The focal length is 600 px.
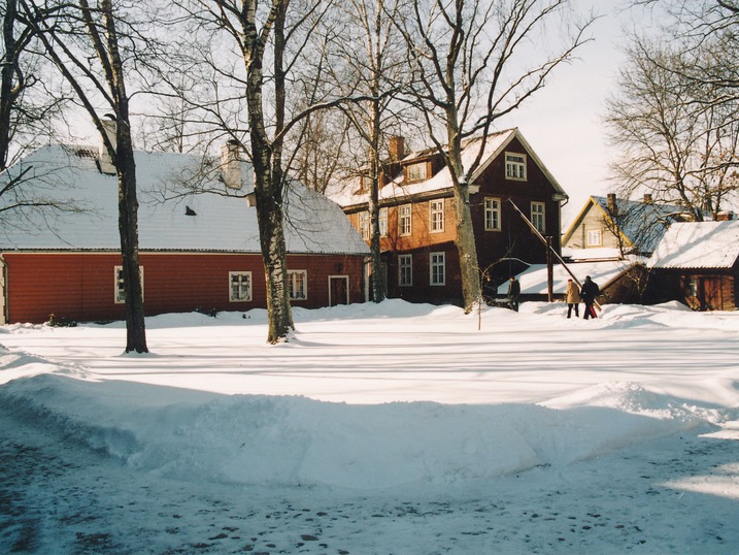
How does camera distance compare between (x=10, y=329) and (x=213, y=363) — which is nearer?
(x=213, y=363)

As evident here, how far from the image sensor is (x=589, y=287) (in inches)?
811

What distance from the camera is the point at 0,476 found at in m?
5.93

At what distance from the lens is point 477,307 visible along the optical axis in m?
22.3

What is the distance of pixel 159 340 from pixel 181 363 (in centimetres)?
575

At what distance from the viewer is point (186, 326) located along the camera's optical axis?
927 inches

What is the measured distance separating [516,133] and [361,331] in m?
19.3

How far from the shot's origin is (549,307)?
2424 cm

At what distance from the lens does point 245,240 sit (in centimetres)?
2834

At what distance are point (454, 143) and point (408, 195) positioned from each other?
8741mm

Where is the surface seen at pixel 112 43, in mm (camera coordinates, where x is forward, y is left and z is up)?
(13105, 5685, 5172)

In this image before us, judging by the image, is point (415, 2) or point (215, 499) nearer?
point (215, 499)

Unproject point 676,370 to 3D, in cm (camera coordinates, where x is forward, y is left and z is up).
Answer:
(1030, -523, -159)

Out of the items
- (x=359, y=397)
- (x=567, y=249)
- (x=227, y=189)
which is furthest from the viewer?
(x=567, y=249)

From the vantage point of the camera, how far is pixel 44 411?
843 centimetres

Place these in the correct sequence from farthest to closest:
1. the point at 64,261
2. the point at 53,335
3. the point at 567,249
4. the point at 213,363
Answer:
the point at 567,249, the point at 64,261, the point at 53,335, the point at 213,363

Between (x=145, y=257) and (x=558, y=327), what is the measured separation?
17.3 metres

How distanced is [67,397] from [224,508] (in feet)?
16.6

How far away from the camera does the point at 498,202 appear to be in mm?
32767

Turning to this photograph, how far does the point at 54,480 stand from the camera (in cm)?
575

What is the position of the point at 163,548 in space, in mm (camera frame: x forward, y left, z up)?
(4143, 1441, -1891)

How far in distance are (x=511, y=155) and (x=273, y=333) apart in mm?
22837
